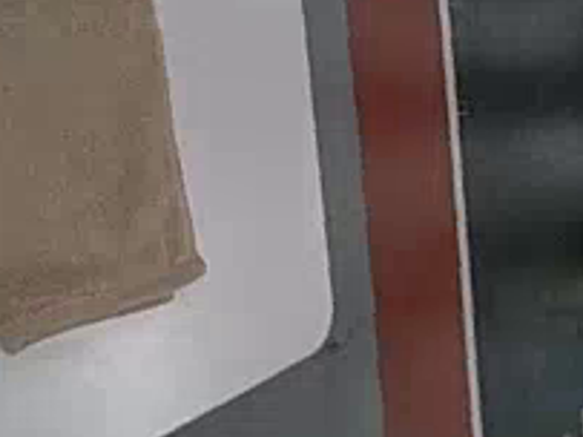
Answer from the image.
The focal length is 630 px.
[INFO] estimated depth of the spot at pixel (323, 79): 2.10 metres.
[INFO] estimated depth of the spot at pixel (302, 153): 0.56 metres.
[INFO] estimated depth of the spot at pixel (406, 375): 2.57 metres.
[INFO] estimated depth of the spot at pixel (185, 191): 0.45 metres.
